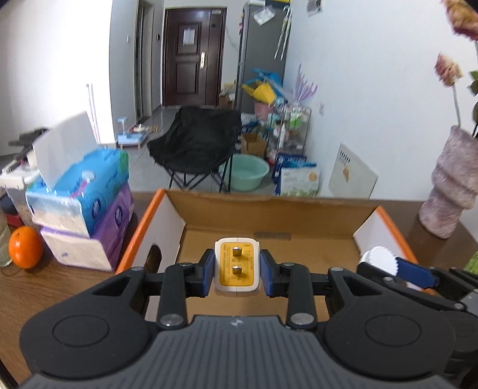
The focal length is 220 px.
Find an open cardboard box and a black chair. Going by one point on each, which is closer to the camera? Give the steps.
Open cardboard box: at (269, 215), depth ≈ 30.8 cm
Black chair: at (194, 144), depth ≈ 146.7 cm
Compare the depths: 30.8 < 146.7
Answer: open cardboard box
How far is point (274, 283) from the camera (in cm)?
9.6
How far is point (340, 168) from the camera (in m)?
1.264
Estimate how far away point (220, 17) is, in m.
3.109
